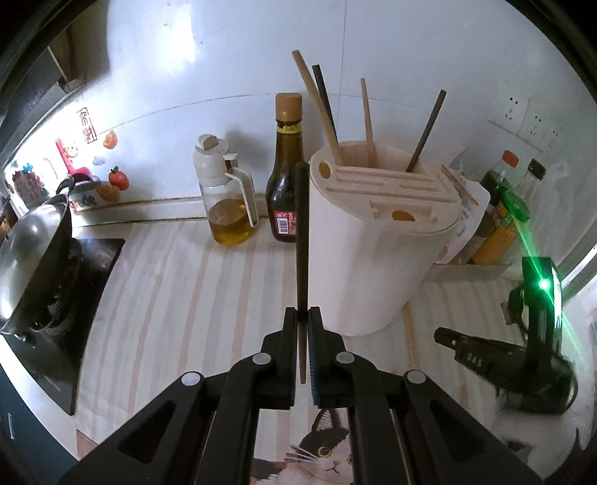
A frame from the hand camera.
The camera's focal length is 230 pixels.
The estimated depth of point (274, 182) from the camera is 30 cm.
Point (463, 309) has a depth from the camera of 31 cm.
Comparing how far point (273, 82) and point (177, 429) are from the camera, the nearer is point (177, 429).
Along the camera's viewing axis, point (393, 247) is 15 cm out.
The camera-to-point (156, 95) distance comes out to 22 cm.
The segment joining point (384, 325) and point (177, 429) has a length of 29 cm.
